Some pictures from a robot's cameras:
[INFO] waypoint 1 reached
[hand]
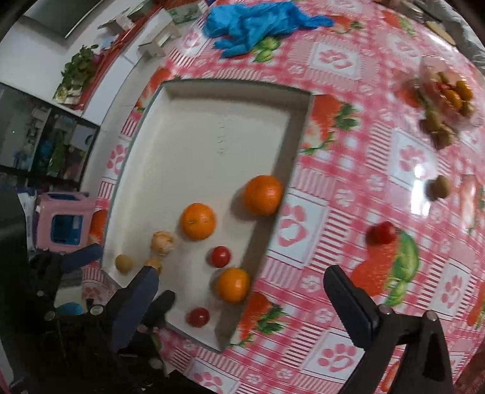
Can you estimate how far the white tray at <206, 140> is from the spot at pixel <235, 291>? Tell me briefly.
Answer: It comes to 17.2cm.
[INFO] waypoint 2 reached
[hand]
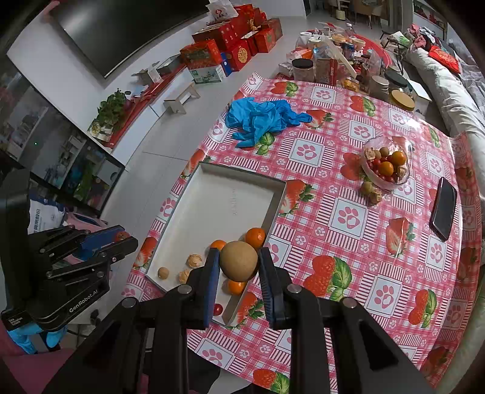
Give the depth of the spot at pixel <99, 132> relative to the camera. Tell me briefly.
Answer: It's about 114.7cm away.
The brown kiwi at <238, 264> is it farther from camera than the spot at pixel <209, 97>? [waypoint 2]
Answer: no
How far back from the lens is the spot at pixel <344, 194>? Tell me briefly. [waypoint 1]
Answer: Maybe 18.3cm.
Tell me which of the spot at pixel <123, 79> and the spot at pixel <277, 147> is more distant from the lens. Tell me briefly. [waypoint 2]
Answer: The spot at pixel <123, 79> sits farther back.
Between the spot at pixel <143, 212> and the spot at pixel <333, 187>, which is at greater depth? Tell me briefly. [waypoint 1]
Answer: Looks like the spot at pixel <143, 212>.
